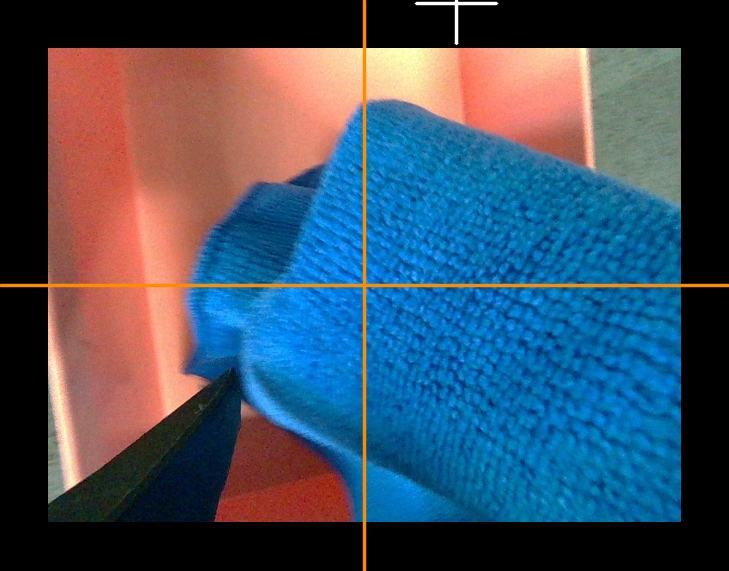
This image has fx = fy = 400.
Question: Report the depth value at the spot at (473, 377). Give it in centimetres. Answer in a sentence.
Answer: That's 7.0 centimeters.

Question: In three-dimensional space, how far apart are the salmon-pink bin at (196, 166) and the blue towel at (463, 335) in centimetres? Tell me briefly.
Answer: About 22.4 centimeters apart.

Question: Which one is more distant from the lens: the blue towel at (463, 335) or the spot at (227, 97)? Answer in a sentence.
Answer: The spot at (227, 97) is more distant.

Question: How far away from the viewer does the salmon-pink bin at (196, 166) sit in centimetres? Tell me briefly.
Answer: 24.0 centimeters from the camera.

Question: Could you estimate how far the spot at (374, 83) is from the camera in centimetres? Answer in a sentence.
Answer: The depth is 27.5 centimeters.

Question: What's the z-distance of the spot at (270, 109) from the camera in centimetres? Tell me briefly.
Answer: About 25.4 centimeters.

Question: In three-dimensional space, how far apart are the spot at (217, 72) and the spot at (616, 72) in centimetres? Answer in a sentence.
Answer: I'd say 32.8 centimeters.

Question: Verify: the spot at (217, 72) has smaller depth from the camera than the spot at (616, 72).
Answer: yes

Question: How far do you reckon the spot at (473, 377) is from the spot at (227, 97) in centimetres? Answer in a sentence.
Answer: The distance is about 24.7 centimeters.

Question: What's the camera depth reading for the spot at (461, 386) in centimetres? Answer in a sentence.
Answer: Its depth is about 7.1 centimeters.

